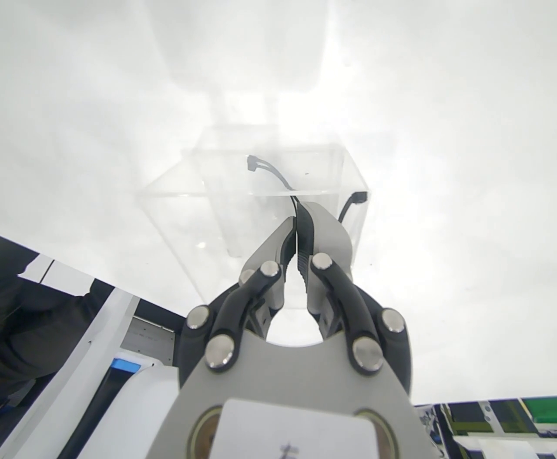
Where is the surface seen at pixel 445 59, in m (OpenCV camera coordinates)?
(0.065, -0.067, 0.084)

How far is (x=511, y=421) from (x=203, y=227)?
2.542 metres

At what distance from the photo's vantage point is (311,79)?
90 millimetres

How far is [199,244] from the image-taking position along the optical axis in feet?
0.528

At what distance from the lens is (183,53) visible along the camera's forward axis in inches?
3.38

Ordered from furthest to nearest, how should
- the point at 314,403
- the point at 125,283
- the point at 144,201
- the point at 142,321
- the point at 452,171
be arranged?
the point at 142,321
the point at 125,283
the point at 144,201
the point at 452,171
the point at 314,403

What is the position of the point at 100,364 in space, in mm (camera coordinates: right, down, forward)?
(-276, 214, 275)

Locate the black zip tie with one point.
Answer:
[283, 179]

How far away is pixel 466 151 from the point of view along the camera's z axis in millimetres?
106

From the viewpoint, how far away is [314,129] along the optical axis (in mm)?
103

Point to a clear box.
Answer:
[182, 204]

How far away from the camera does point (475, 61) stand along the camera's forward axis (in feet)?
0.275

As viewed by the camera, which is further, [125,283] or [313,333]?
[313,333]

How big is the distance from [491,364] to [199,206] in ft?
1.532

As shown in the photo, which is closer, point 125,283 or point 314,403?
point 314,403

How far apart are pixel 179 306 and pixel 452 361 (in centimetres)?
40.0

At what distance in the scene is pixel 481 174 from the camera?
114mm

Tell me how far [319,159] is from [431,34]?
6.8cm

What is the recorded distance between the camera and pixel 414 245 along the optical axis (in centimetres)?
15.2
